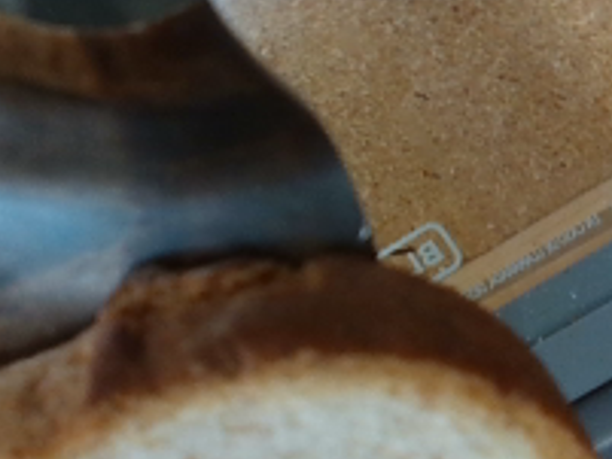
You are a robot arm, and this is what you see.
The spot at 601,427 nearer to the lens than the spot at 485,31?
(1) Yes
(2) No

1

Tell me the distance between the spot at 318,86 and the spot at 485,31.
(1) 4 centimetres
(2) 2 centimetres
(3) 8 centimetres
(4) 14 centimetres

1

Depth reading at the spot at 391,217?
(1) 42 centimetres
(2) 15 centimetres
(3) 25 centimetres

3

How much is the distance from the spot at 400,83 to the spot at 601,427?
(1) 6 centimetres
(2) 10 centimetres

2

Checking: how far is the spot at 400,83 from my camera right now?
(1) 24 centimetres
(2) 5 centimetres
(3) 2 centimetres
(4) 11 centimetres

1

For this image, determine the depth of the spot at 433,220.
(1) 14 centimetres
(2) 25 centimetres
(3) 46 centimetres

2

How far do you reckon the spot at 446,10 is from the spot at 391,217?
(1) 6 centimetres
(2) 11 centimetres

1

Checking: how far is the spot at 318,86 from my camera right now?
(1) 12 centimetres
(2) 24 centimetres
(3) 46 centimetres

2

